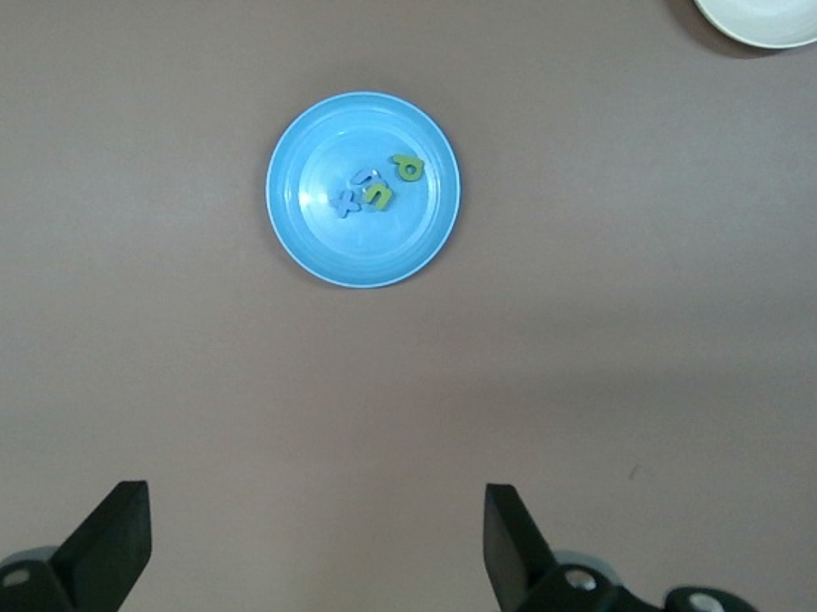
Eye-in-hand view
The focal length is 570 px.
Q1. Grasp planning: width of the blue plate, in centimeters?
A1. 19.8 cm

